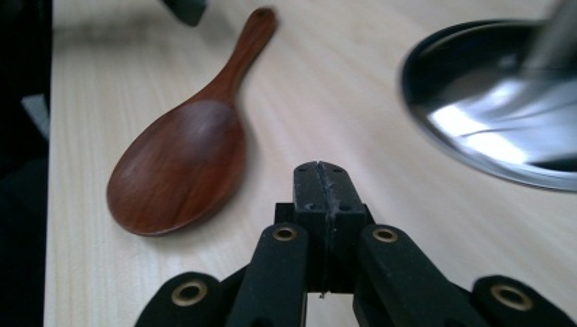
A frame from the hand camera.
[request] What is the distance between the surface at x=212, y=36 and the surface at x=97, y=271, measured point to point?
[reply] 20.4 cm
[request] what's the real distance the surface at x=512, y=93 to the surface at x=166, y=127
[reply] 20.3 cm
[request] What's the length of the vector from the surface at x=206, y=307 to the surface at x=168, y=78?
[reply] 22.1 cm
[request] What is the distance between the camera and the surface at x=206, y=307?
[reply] 5.0 cm
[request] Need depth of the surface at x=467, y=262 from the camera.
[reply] 12.8 cm
